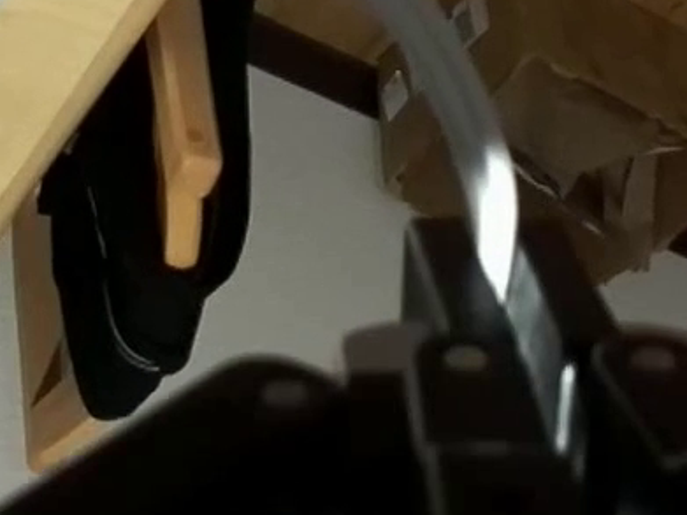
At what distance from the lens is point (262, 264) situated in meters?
1.654

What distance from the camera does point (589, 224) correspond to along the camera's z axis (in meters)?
1.987

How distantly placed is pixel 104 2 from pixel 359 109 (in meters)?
1.077

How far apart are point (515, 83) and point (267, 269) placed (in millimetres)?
428

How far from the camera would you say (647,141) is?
6.123ft

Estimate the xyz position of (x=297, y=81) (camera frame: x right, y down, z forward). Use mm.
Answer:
(-69, -262, 1902)

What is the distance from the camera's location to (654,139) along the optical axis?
1868mm

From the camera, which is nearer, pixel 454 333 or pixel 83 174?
pixel 454 333

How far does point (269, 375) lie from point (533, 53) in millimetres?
1661

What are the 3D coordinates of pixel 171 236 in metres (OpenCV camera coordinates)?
(-0.128, -0.016, 0.950)

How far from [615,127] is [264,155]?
49.9 cm

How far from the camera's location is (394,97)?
193.6 cm

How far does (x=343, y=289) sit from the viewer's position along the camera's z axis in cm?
172.6

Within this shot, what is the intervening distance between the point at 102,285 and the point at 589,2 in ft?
3.464

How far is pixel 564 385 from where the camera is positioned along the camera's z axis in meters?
0.141

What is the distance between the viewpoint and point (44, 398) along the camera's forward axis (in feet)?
3.974

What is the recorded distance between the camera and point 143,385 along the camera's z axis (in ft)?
3.526

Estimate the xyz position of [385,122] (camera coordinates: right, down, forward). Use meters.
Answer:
(0.062, -0.204, 1.934)
